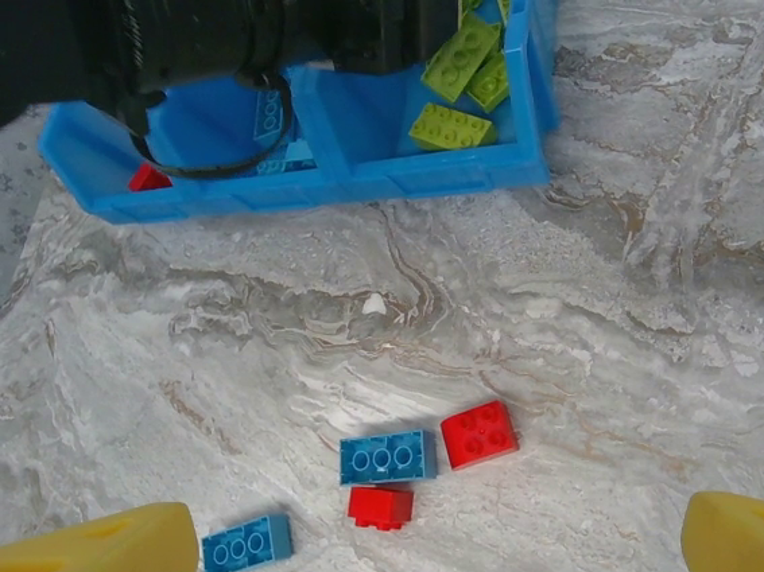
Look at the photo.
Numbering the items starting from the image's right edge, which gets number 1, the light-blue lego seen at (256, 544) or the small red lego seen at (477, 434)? The small red lego
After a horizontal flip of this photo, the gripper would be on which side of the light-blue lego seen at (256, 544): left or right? Left
